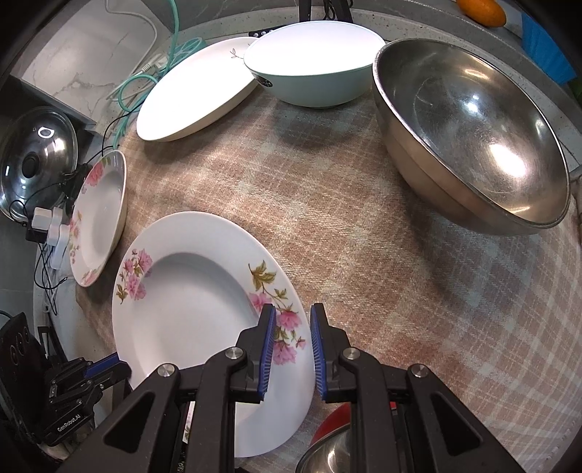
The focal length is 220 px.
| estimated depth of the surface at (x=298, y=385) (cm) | 11.7 |
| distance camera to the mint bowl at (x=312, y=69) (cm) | 10.5 |
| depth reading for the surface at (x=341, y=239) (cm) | 14.6 |
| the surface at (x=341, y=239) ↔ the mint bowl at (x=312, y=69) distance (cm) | 11.5 |
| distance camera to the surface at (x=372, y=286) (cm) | 13.7 |
